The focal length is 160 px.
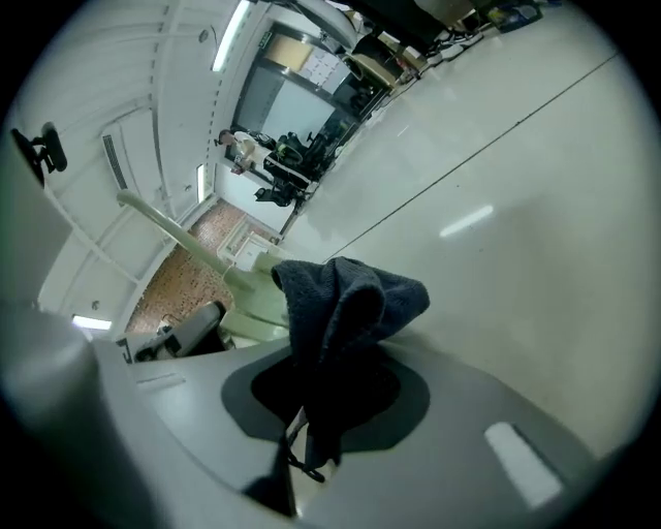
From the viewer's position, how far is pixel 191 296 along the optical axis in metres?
2.895

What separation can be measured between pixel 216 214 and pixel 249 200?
1.104m

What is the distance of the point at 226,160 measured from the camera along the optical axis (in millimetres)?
3325

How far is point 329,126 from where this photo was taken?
2.499 meters

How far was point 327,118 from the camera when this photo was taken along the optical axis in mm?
2372

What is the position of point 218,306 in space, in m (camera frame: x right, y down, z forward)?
(-0.126, 0.052, 0.149)

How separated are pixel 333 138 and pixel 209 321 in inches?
142.09

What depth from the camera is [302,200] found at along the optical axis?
3.253 meters

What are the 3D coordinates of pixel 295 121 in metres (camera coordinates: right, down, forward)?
(-0.720, -2.809, 2.501)

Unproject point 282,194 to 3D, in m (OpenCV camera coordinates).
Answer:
(-0.895, -1.197, 2.660)

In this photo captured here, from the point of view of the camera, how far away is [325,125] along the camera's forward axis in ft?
8.181

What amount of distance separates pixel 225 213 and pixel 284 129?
9.640 feet

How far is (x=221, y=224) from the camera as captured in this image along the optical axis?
12.856 ft

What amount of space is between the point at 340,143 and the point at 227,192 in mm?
3500

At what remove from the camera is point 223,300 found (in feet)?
10.758

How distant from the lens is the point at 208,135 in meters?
2.391

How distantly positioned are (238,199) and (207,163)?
1357 mm
